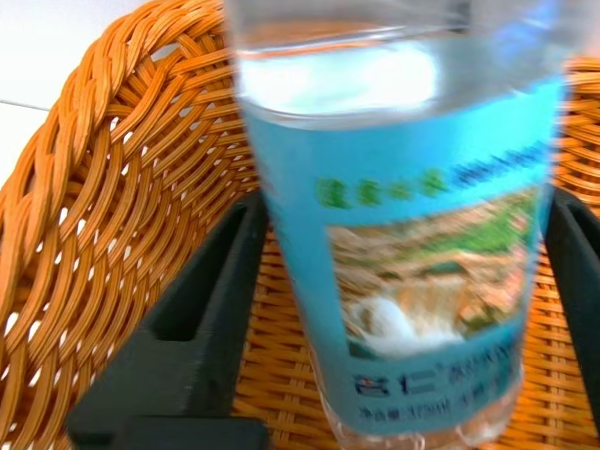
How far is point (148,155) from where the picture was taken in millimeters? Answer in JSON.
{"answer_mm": 149}
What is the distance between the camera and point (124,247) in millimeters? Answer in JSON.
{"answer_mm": 145}
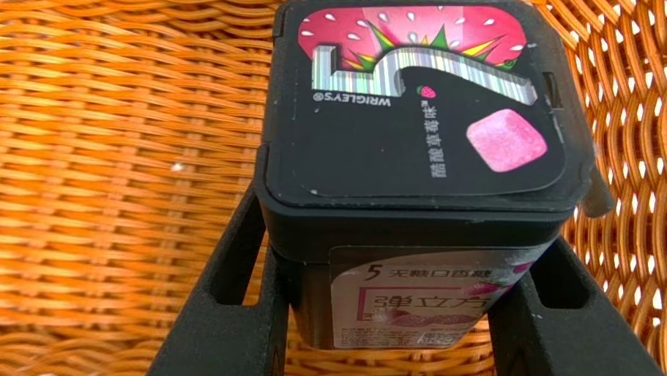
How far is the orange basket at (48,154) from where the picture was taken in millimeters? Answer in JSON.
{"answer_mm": 185}
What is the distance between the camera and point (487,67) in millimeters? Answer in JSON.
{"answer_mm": 81}
